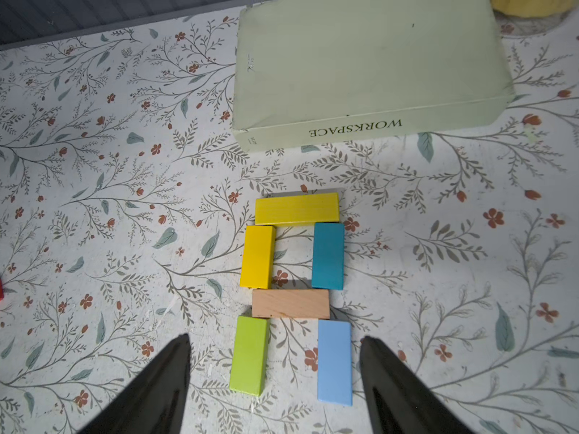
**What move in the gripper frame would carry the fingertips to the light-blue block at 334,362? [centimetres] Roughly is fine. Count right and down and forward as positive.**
(5, 12, 7)

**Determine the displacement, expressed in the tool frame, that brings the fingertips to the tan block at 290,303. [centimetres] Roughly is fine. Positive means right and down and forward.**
(1, 9, 11)

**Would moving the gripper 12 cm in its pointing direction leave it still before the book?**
Yep.

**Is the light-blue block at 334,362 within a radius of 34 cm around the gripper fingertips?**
Yep.

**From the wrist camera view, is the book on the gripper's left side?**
Nope.

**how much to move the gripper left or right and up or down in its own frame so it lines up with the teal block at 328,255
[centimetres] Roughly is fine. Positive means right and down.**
(5, 5)

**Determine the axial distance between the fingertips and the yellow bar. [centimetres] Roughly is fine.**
17

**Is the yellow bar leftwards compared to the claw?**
Nope.

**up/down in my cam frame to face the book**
up

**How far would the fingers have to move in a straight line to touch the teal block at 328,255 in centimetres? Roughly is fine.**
15

